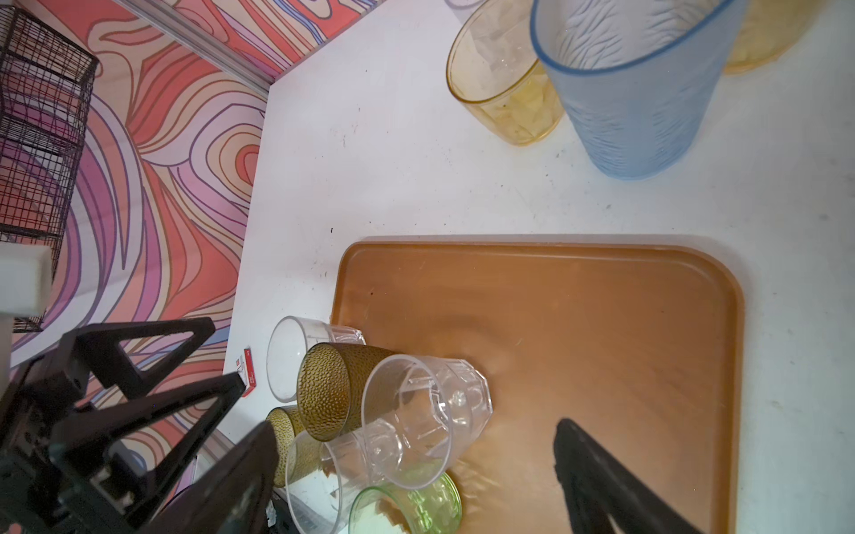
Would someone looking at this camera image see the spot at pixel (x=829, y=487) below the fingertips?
Yes.
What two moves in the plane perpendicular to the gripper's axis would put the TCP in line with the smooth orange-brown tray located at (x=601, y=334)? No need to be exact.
Right: 147 mm, then down: 58 mm.
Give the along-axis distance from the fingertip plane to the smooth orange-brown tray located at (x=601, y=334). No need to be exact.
116 mm.
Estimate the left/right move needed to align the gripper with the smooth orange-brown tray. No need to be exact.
Right: 147 mm.
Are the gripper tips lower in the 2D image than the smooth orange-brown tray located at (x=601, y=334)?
Yes.
